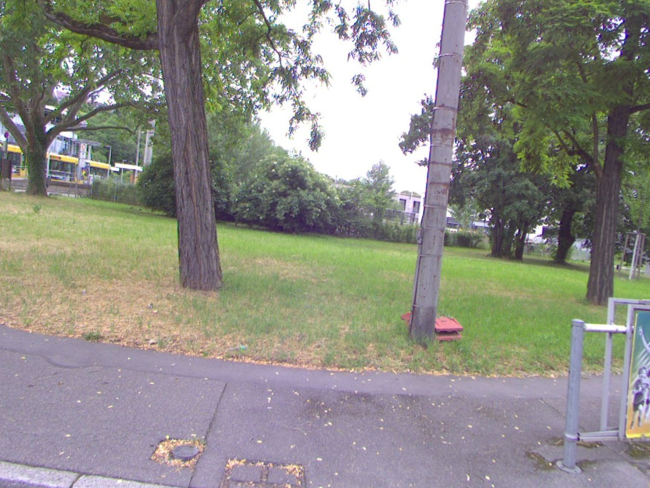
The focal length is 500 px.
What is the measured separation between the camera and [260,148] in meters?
55.0

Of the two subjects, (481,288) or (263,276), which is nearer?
(263,276)

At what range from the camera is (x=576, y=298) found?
37.8ft

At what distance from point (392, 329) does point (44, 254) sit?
20.2 feet

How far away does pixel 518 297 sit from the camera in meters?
11.1

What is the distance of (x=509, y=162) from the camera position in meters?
29.3

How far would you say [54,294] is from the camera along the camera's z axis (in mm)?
6203

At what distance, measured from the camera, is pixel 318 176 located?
24422 millimetres

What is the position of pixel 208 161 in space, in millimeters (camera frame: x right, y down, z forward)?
(-1640, -1113, 6991)

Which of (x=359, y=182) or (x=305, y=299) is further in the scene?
(x=359, y=182)

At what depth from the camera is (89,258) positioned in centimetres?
867

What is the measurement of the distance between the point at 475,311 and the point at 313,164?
1842 cm

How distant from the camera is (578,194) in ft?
84.4

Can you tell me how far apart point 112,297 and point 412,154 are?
22856mm

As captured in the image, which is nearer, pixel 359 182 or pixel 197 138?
pixel 197 138

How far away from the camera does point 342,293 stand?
27.8ft

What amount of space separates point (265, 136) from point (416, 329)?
52.4 metres

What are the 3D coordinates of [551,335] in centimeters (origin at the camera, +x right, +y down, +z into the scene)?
(307, 119, 671)

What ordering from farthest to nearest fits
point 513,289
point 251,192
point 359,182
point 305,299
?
point 359,182 → point 251,192 → point 513,289 → point 305,299

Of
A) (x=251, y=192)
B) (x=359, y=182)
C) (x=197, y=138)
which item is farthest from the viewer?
(x=359, y=182)

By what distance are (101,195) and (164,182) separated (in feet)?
39.6

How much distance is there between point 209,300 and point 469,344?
337cm

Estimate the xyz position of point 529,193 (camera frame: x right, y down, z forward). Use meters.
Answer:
(9.74, -2.30, 23.59)
